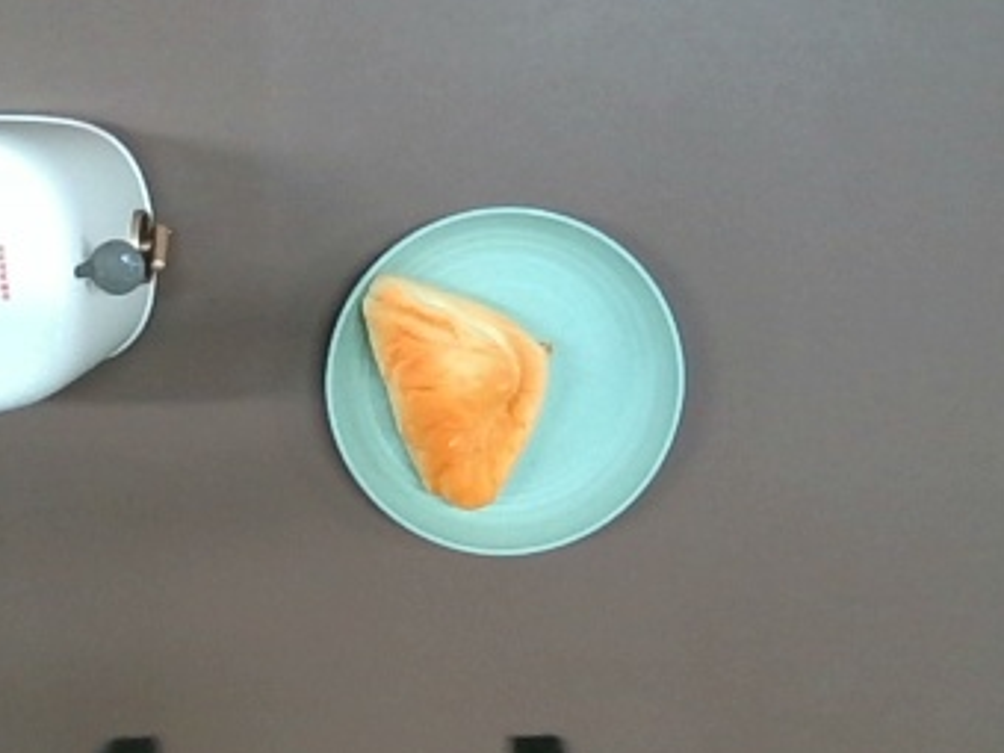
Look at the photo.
Q1. If this photo were flipped top-to-bottom, which side of the toaster button seen at 110,270 would the triangular pastry be on: left or right?
A1. right

Q2. If the image were wrongly displayed as its mirror image, which way would one look from the toaster button seen at 110,270 to find the triangular pastry, right or left?
A2. left

Q3. Would a line sliding down from the top of the photo reach the toaster button seen at 110,270 before the triangular pastry?
A3. yes

